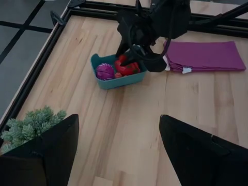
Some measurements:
### How much farther forward along the gripper's pointing direction is the purple ball at (104,71) than the fingertips?
Approx. 36.2 centimetres

### What's the horizontal offset of the purple ball at (104,71) from the tool tip in this view?
0.8 centimetres left

